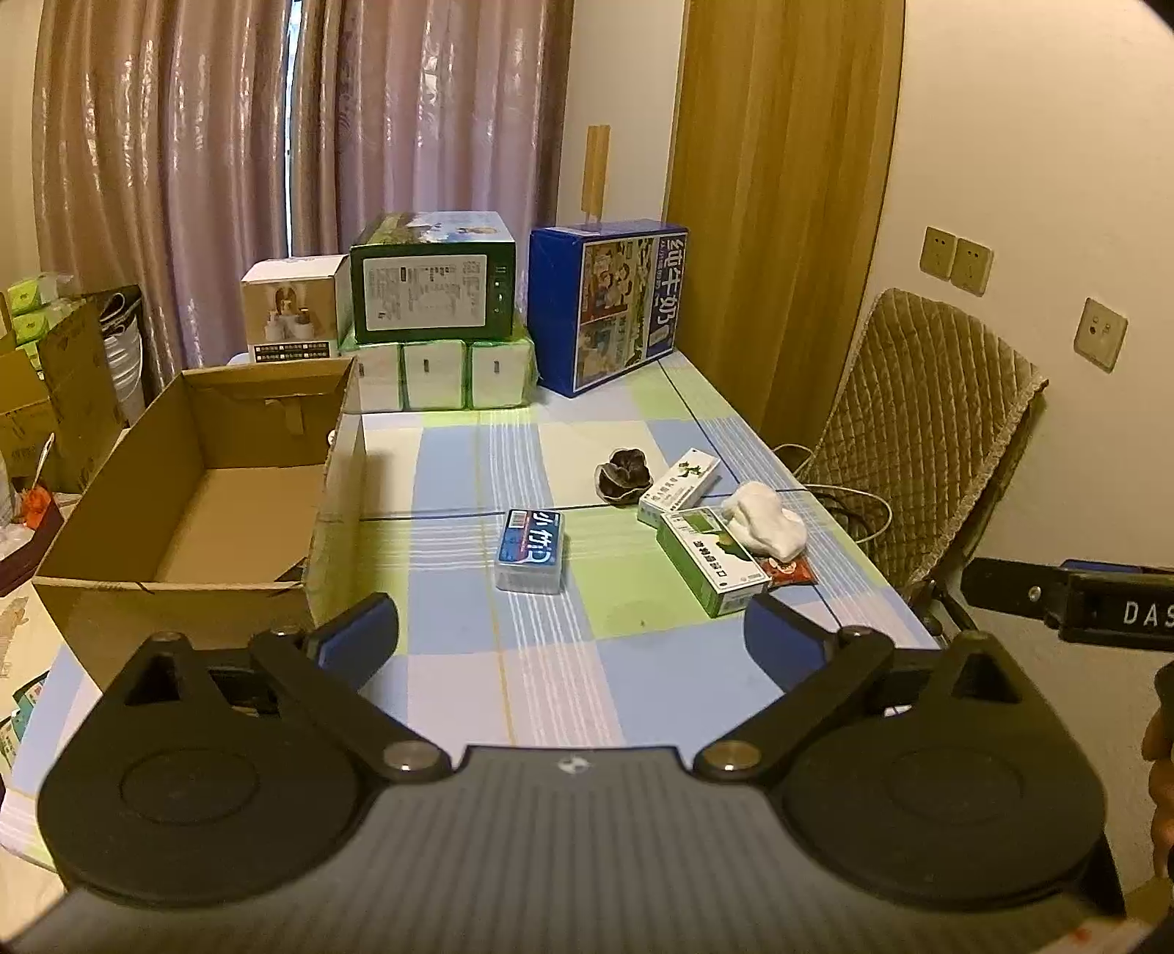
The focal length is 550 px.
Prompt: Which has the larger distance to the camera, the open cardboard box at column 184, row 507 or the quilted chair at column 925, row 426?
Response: quilted chair

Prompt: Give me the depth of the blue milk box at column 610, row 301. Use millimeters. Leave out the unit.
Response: 748

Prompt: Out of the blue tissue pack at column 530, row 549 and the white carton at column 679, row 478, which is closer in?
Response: blue tissue pack

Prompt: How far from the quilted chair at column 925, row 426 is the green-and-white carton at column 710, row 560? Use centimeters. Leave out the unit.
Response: 66.2

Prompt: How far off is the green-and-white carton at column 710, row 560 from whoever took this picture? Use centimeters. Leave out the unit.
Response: 46.6

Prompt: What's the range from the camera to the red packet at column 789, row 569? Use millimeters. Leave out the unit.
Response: 482

